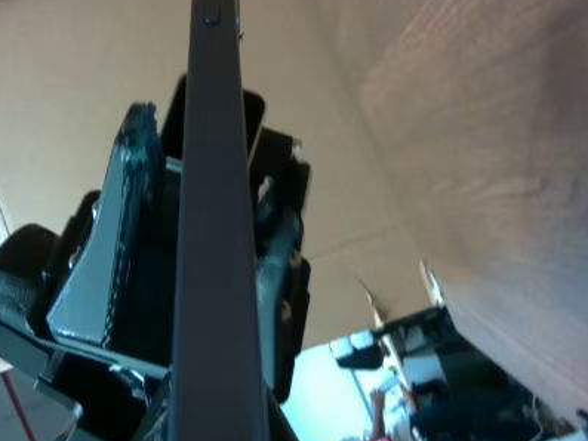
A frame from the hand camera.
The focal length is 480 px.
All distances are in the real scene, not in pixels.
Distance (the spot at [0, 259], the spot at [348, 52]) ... 0.620m
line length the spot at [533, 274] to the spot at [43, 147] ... 0.811m
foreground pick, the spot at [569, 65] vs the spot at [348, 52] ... the spot at [569, 65]
